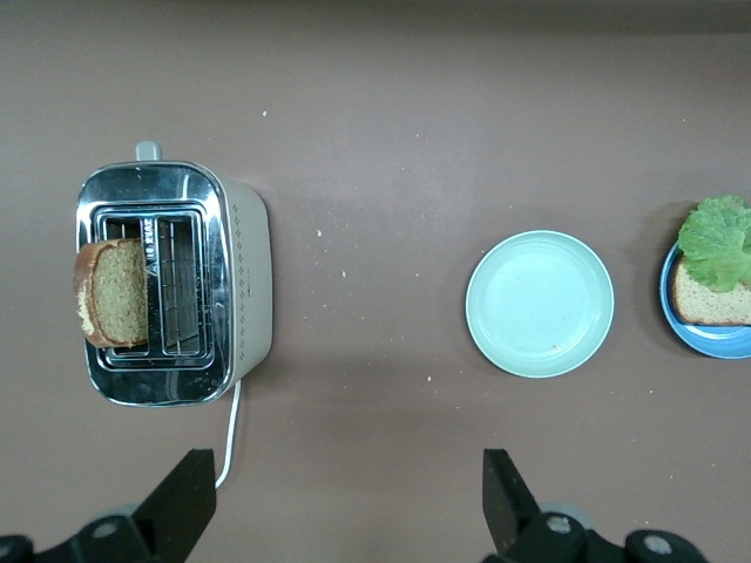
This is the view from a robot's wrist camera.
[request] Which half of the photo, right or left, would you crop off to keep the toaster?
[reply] right
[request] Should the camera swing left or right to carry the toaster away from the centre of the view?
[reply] right
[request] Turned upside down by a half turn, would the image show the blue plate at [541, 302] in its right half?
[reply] no
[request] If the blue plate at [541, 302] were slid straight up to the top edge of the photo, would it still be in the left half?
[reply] no
